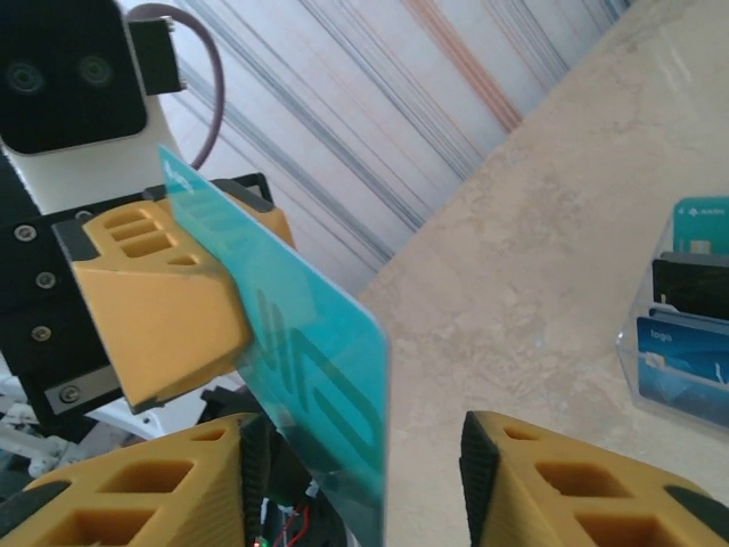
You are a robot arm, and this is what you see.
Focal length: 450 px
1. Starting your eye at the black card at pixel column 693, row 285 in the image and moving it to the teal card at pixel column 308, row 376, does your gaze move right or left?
Left.
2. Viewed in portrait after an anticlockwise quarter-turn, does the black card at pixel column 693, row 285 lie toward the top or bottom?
Top.
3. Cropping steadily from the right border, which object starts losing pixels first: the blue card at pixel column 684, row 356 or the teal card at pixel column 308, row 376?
The blue card.
